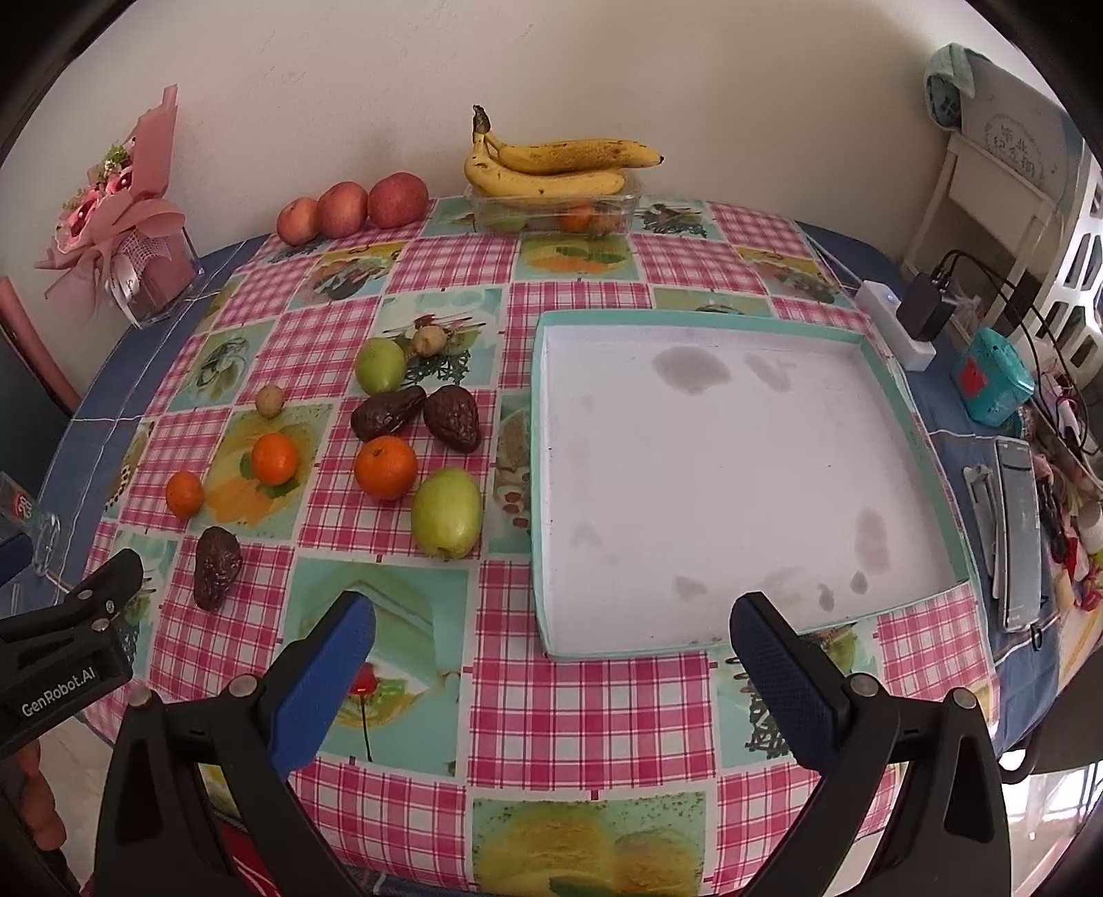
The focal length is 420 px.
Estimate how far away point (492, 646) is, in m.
0.207
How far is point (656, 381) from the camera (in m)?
0.292
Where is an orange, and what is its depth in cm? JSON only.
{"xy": [385, 468], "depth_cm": 22.9}
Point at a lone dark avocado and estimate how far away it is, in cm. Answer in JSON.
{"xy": [217, 566], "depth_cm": 19.9}
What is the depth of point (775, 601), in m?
0.210
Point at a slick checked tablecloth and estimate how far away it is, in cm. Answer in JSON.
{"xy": [587, 711], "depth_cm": 18.7}
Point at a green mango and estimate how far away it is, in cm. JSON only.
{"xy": [447, 513], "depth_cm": 21.0}
